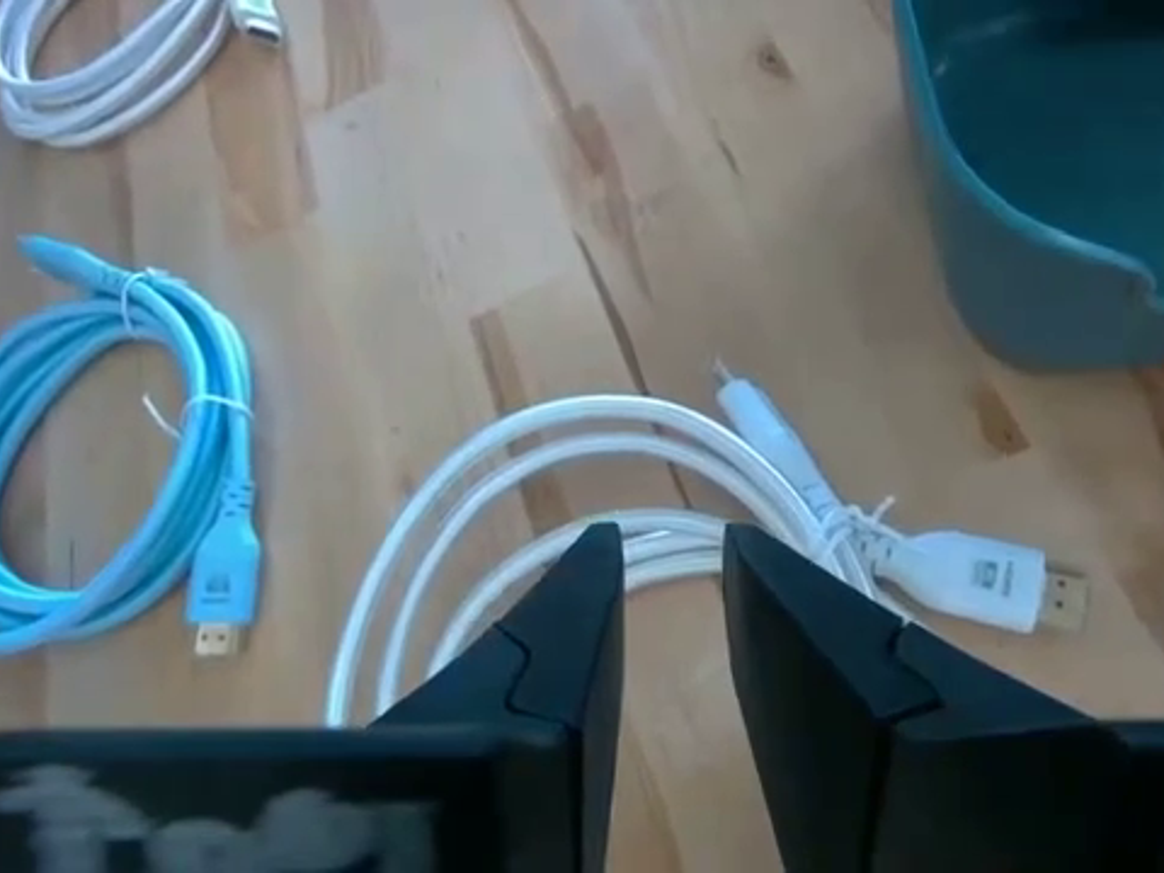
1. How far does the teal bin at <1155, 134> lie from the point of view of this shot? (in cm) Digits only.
21.8
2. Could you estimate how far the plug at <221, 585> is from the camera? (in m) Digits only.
0.243
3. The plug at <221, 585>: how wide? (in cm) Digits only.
2.1
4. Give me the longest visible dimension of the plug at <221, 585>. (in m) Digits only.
0.053
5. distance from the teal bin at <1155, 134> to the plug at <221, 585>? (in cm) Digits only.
30.4
